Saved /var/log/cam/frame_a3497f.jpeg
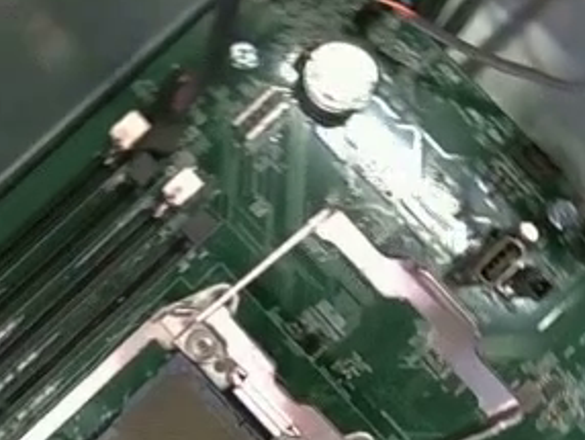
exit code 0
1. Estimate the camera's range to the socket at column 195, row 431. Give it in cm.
Approximately 21.9 cm.
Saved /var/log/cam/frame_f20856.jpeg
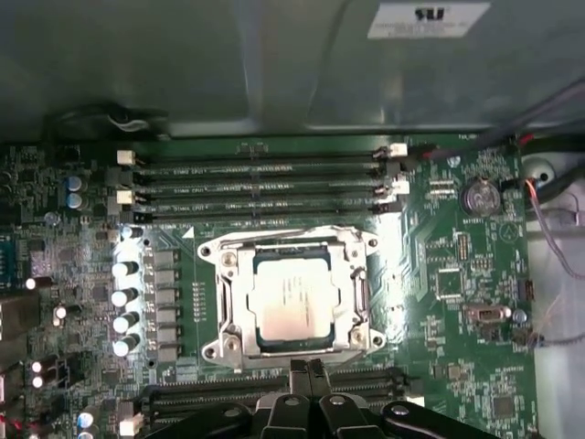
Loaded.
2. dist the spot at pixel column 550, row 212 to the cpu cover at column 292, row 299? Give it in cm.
Approximately 17.9 cm.
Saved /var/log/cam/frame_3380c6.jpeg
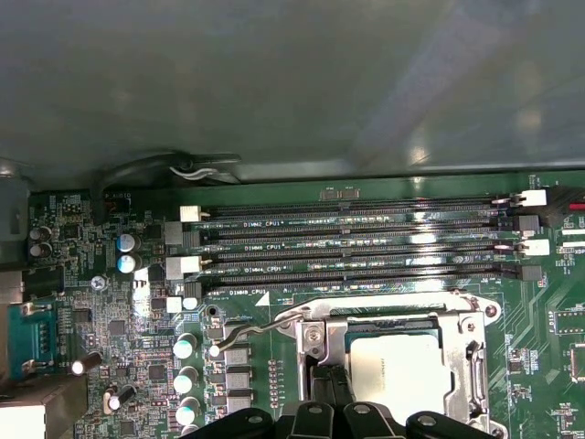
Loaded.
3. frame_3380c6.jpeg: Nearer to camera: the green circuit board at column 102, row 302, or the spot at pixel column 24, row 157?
The spot at pixel column 24, row 157.
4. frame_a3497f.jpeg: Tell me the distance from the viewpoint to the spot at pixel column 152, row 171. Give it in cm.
Approximately 20.7 cm.
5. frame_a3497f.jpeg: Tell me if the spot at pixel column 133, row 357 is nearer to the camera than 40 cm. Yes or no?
Yes.
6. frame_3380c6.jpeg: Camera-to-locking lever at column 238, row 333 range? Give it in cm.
Approximately 15.6 cm.
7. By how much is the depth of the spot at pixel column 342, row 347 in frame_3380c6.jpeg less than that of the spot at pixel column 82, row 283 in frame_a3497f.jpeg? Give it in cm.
6.1 cm.
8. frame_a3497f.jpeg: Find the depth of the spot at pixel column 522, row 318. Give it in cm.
Approximately 24.0 cm.
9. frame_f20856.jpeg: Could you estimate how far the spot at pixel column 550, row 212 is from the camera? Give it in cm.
Approximately 23.3 cm.
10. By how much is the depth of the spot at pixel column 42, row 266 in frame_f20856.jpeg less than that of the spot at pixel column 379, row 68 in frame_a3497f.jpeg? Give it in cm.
4.6 cm.
